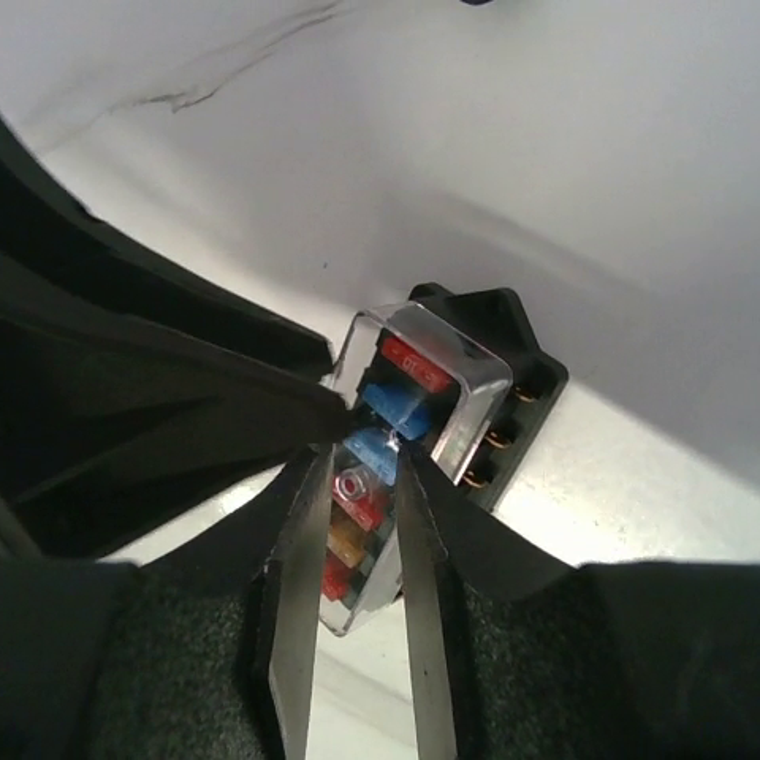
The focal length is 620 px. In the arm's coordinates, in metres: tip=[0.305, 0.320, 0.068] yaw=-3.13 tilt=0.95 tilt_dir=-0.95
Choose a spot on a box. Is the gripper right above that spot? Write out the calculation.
Box: pixel (442, 396)
Where the gripper would land: (401, 443)
Offset right in the image ≈ 0.011 m
Offset up in the image ≈ 0.014 m
Image right, in the arm's axes = (cos(yaw), sin(yaw)) = (cos(-3.13), sin(-3.13)) = (-1.000, -0.012)
Image up, in the arm's axes = (-sin(yaw), cos(yaw)) = (0.012, -1.000)
Move = offset right × image right + offset up × image up = 0.011 × (-1.000, -0.012) + 0.014 × (0.012, -1.000) = (-0.011, -0.014) m
New position = tip + move = (0.305, 0.320) + (-0.011, -0.014) = (0.294, 0.306) m
Distance to move = √((-0.011)² + (-0.014)²) = 0.018 m
Lined up (within 0.02 m)? 0.018 < 0.02, so yes
